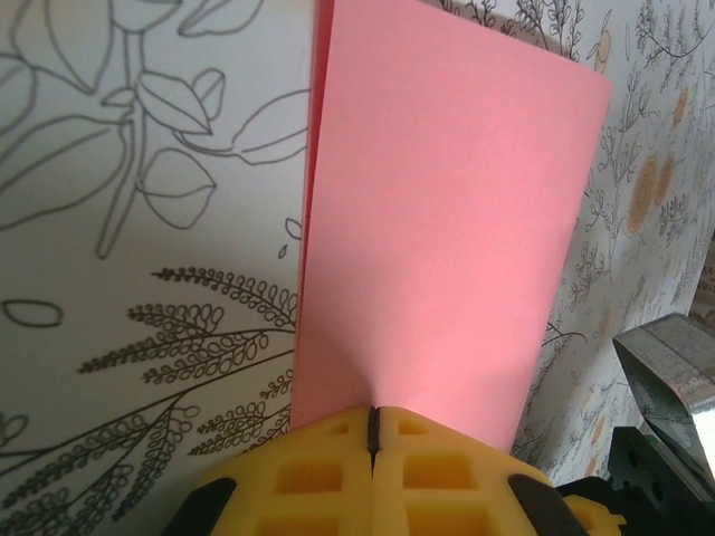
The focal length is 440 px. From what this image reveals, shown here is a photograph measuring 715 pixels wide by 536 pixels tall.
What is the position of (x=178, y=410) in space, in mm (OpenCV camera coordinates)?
(-26, 20, 61)

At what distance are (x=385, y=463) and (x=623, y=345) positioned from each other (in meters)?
0.111

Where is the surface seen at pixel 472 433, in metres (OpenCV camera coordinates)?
(0.034, 0.051, 0.134)

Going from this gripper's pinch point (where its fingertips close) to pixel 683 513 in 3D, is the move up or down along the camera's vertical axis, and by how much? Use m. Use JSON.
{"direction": "down", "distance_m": 0.048}

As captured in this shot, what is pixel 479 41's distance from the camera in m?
0.087

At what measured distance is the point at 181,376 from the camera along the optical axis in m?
0.060

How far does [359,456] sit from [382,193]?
0.148ft

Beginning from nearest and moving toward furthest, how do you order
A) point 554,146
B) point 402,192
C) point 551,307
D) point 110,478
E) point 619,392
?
1. point 110,478
2. point 402,192
3. point 554,146
4. point 551,307
5. point 619,392

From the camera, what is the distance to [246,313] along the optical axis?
0.065 meters

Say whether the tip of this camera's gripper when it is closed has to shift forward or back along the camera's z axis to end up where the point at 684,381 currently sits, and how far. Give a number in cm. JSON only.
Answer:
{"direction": "forward", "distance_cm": 2.6}

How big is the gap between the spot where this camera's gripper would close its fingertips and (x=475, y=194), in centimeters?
5.8

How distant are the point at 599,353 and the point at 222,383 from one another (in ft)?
0.751

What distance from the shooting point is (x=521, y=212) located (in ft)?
0.392

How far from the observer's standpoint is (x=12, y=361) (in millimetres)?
46

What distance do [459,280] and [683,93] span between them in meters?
0.205

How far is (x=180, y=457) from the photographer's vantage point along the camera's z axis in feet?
0.209

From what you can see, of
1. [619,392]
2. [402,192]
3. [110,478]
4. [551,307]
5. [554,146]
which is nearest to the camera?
[110,478]

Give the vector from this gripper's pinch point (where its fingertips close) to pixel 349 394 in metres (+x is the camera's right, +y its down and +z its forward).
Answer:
(-0.004, -0.009, -0.006)

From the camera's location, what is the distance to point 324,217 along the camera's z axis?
0.234 ft

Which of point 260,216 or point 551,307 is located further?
point 551,307

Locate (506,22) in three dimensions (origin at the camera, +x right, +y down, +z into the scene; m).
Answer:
(0.032, -0.054, 0.095)

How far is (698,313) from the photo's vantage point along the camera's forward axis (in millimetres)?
532

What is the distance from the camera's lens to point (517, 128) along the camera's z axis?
0.354 ft

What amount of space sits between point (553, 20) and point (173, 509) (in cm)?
13.3

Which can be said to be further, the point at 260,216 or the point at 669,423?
the point at 669,423

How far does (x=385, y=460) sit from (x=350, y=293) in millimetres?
29

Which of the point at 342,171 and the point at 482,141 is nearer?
the point at 342,171
